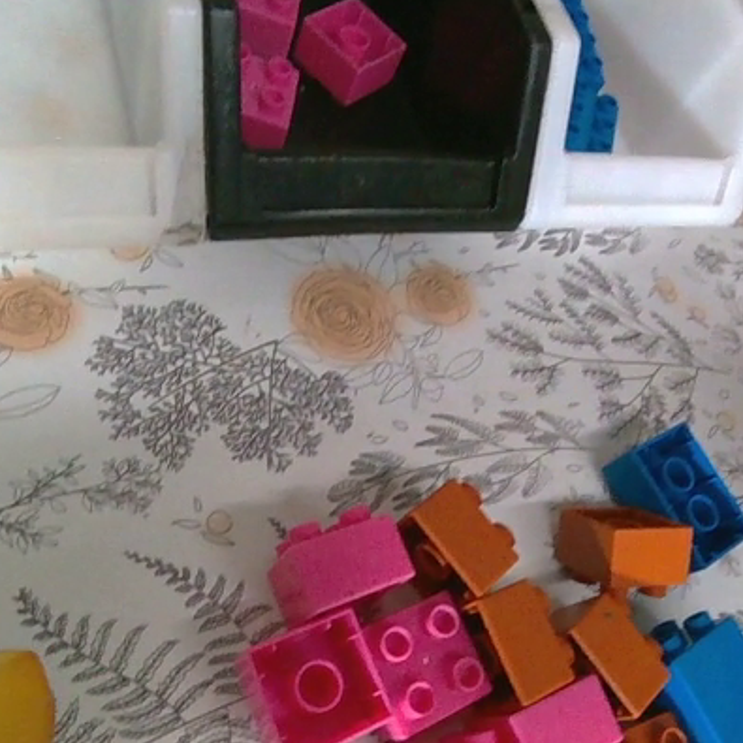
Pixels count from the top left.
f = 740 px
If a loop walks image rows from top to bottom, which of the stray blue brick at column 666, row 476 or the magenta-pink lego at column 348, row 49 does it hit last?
the stray blue brick
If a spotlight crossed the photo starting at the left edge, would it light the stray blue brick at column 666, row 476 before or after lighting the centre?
after
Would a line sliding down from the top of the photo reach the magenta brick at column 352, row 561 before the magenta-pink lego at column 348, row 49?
no
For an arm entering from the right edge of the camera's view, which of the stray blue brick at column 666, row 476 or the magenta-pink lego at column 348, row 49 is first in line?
the stray blue brick
